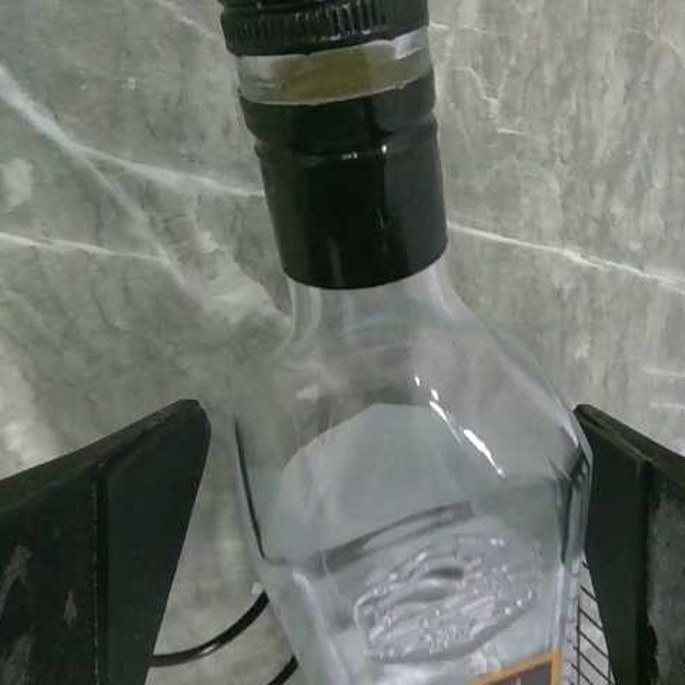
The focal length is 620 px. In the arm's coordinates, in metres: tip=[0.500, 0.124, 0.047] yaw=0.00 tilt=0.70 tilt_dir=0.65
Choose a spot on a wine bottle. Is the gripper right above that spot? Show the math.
Wine bottle: at (410, 438)
Going straight down, the gripper lands at: (382, 417)
Gap right in the picture ≈ -0.013 m, ignoring height (the point only appears right of the landing spot because of the viewpoint)
Gap up in the picture ≈ 0.019 m, ignoring height (the point only appears below the landing spot because of the viewpoint)
Picture right, in the arm's axes = (cos(yaw), sin(yaw)) = (cos(0.00), sin(0.00)) = (1.000, 0.000)
Picture up, in the arm's axes = (-sin(yaw), cos(yaw)) = (0.000, 1.000)
Move = gap right · picture right + gap up · picture up = -0.013 · (1.000, 0.000) + 0.019 · (0.000, 1.000) = (-0.013, 0.019) m
Goal = tip + move = (0.500, 0.124) + (-0.013, 0.019) = (0.487, 0.143) m
Distance to move = √((-0.013)² + 0.019²) = 0.023 m
Lined up (within 0.02 m)? 0.023 ≥ 0.02, so no
